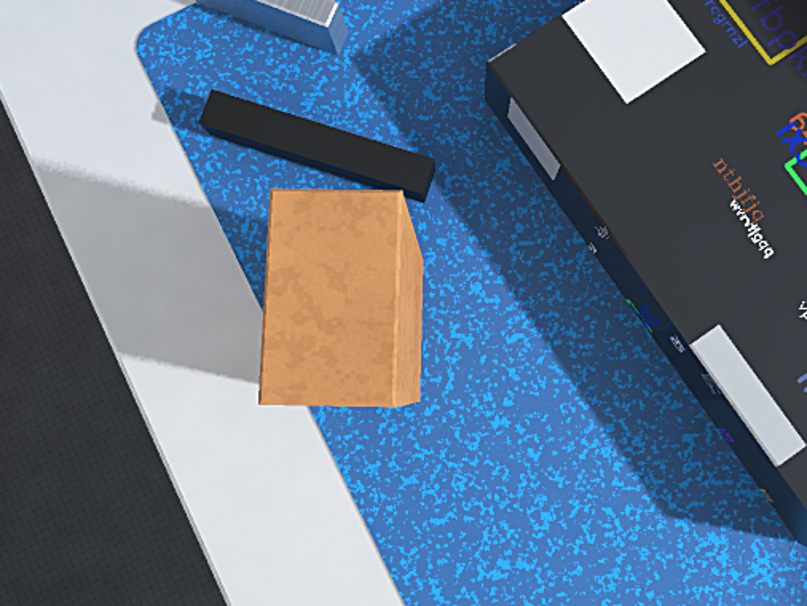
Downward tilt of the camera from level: 83°
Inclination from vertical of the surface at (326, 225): 90°
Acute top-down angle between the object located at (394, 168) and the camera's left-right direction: 18°
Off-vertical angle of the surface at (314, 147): 90°
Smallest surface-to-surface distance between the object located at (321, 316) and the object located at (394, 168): 0.02 m
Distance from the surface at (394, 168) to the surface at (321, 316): 0.11 m
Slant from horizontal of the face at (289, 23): 90°
